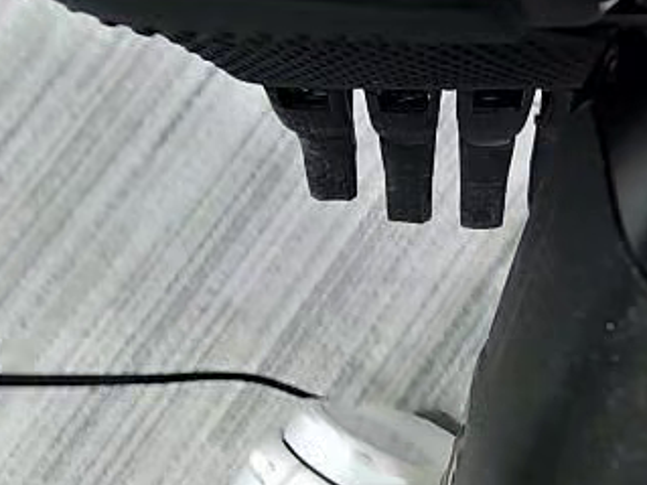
The z-distance from the camera to the spot at <366, 258> is 494 millimeters.
The z-distance from the camera to the spot at <542, 236> is 58 millimeters.
The z-distance from the camera to the spot at <27, 195> is 569 millimeters.
The z-distance from the camera to the spot at <376, 45> is 73 millimeters.
The z-distance from the camera to the spot at <317, 143> is 153 millimeters.
